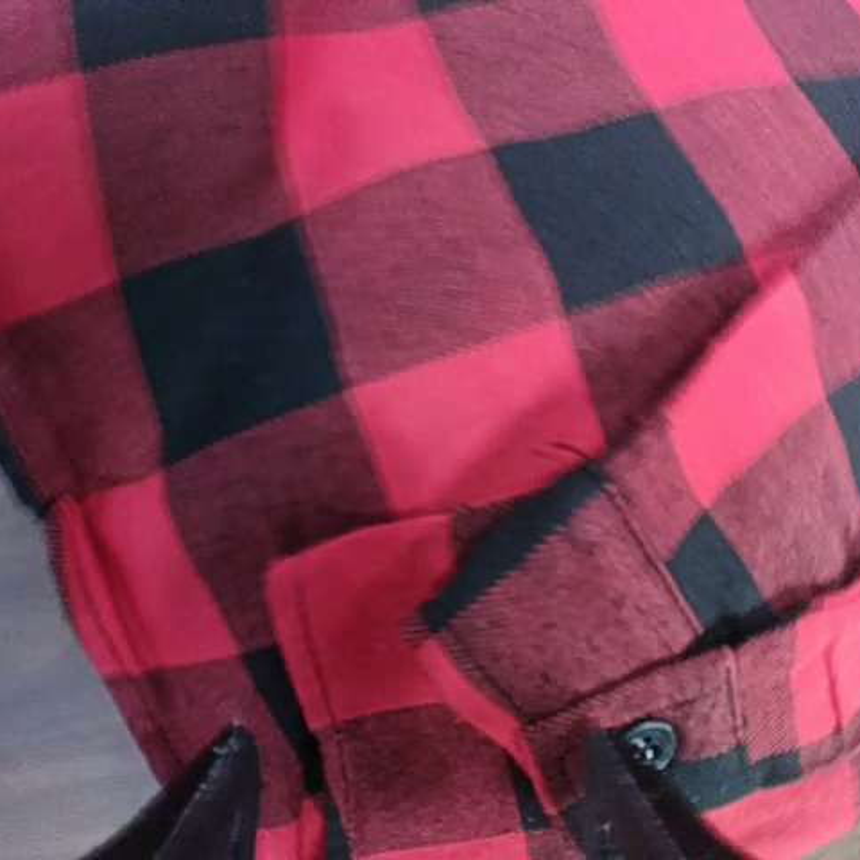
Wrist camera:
Operator: Distance the end effector must still advance to draw level with the flannel at 468,380? Answer in cm.
Robot: approx. 3.6 centimetres
Operator: Give the lateral move that would center the gripper on the flannel at 468,380. Answer in cm.
Robot: right 0.8 centimetres
Operator: How far is the flannel at 468,380 from the tool's pointing line, up or down, in the wrist camera image? Answer in cm.
Robot: up 5.5 centimetres
